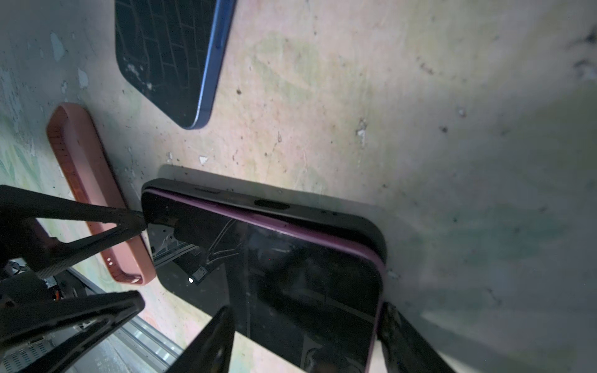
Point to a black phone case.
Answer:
[316, 215]

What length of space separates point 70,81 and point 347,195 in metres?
0.232

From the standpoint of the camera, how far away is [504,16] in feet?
0.186

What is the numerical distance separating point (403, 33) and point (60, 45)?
239mm

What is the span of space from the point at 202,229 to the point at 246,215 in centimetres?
3.3

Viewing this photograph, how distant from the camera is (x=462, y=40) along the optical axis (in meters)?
0.061

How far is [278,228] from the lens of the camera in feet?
0.293

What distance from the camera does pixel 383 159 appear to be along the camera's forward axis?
0.080 m

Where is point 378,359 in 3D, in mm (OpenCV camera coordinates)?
(28, 58, 80)

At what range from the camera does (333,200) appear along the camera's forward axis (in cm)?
9.3

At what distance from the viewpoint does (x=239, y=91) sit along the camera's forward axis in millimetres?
99

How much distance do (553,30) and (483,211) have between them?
48 mm

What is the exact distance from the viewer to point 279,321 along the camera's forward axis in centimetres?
10.6

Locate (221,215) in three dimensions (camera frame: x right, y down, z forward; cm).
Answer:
(-4.0, 1.0, 10.3)

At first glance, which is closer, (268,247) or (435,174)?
(435,174)

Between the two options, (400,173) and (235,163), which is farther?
(235,163)

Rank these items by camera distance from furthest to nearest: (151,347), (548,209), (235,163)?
(151,347) → (235,163) → (548,209)

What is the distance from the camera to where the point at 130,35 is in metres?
0.111
